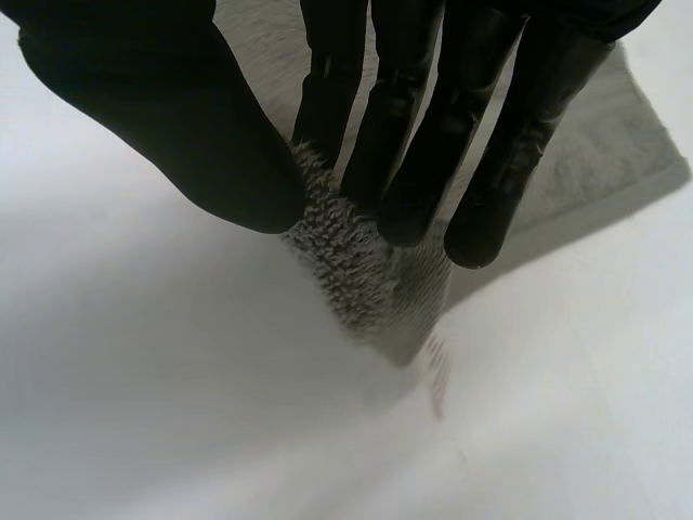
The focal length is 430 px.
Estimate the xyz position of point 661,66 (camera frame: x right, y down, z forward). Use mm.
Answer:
(286, -170, 379)

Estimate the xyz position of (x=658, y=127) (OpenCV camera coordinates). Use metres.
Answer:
(0.256, -0.105, 0.342)

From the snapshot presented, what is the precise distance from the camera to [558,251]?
30.7cm

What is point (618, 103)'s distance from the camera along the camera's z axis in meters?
0.335

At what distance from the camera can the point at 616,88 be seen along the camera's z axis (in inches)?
13.24

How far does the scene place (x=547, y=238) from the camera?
30.7 cm

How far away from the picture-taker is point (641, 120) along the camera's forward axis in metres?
0.338

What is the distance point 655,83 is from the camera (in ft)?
1.238

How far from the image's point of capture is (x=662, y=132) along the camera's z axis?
13.48 inches

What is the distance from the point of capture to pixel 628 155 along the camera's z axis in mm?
332

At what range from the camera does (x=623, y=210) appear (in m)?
0.324
